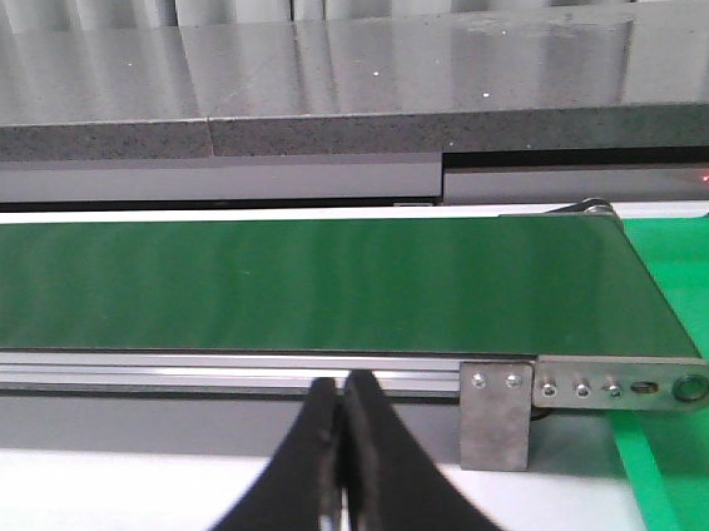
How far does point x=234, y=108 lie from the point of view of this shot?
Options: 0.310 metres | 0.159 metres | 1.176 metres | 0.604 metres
0.604 metres
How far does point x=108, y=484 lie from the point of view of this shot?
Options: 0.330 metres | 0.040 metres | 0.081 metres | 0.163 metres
0.330 metres
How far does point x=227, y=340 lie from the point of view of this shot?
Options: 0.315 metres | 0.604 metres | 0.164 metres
0.315 metres
